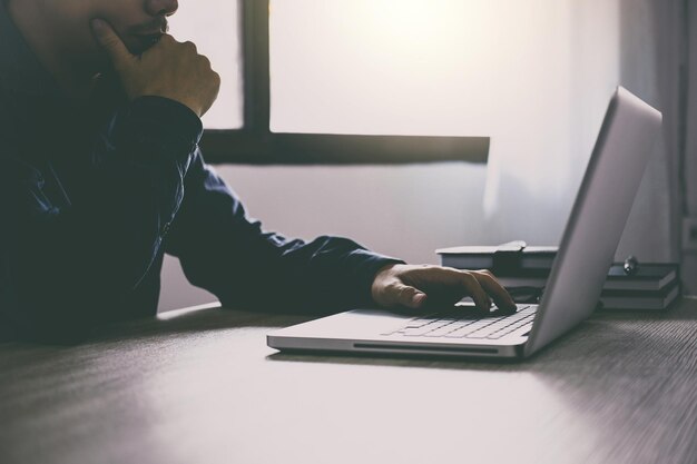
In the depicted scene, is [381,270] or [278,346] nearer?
[278,346]

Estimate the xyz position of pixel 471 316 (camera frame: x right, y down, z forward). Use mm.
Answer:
(153, 105, 963)

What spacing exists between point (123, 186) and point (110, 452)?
54cm

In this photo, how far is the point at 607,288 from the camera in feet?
3.95

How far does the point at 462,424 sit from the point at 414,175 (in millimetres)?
1802

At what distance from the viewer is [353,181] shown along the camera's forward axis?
226 cm

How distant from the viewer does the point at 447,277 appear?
3.43ft

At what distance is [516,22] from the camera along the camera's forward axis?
2227 millimetres

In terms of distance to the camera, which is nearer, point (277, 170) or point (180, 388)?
point (180, 388)

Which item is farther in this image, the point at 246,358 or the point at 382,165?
the point at 382,165

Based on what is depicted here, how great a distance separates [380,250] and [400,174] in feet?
0.77

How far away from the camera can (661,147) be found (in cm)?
217

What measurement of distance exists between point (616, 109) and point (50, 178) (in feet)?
2.48

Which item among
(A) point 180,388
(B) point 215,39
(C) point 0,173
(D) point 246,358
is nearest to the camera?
(A) point 180,388

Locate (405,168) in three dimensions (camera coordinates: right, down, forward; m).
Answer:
(0.17, -0.19, 2.29)

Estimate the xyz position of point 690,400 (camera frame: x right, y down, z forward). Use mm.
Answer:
(262, 129, 592)

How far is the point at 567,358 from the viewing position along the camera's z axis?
0.76m

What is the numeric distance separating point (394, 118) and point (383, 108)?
0.04 metres

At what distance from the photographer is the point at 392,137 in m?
2.27

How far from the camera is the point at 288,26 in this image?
222 centimetres

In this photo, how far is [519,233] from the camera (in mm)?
2281

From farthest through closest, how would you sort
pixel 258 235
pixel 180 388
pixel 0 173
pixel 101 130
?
pixel 258 235
pixel 101 130
pixel 0 173
pixel 180 388

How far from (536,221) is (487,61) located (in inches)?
19.3
